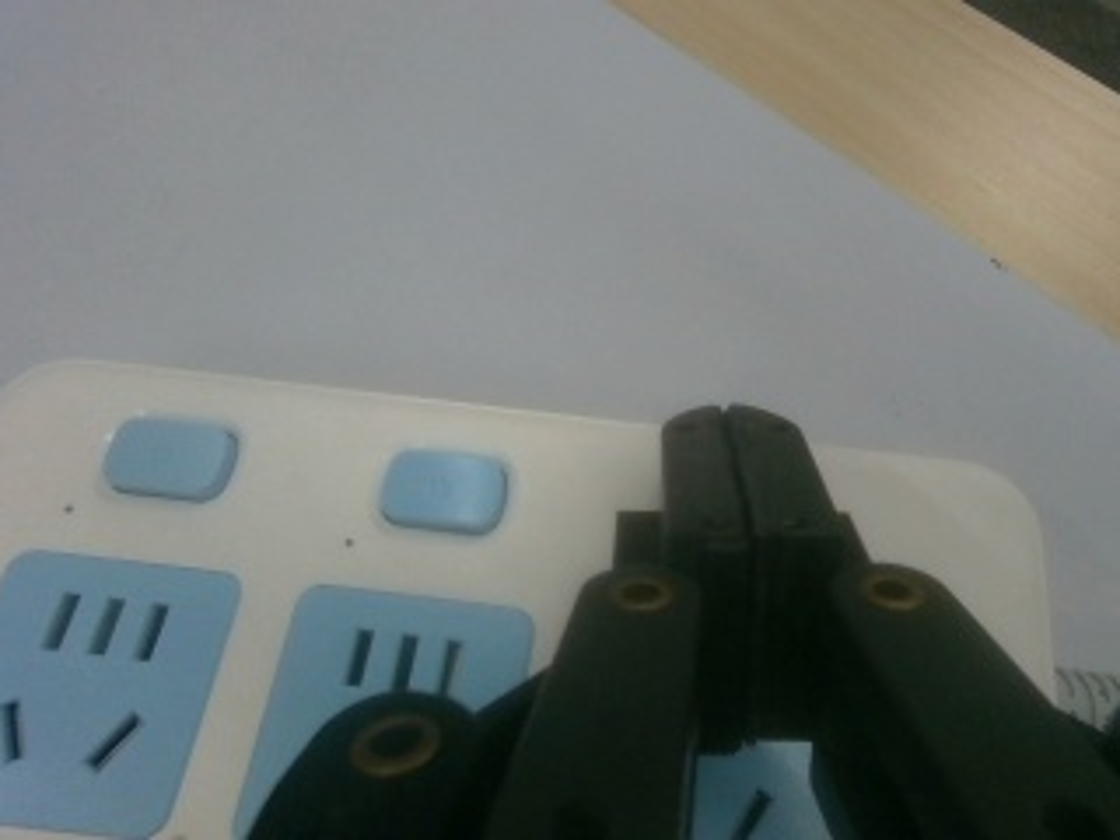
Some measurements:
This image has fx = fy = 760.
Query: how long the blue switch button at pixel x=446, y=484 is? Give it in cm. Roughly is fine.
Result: 2
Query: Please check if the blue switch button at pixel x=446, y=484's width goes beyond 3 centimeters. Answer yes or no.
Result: No
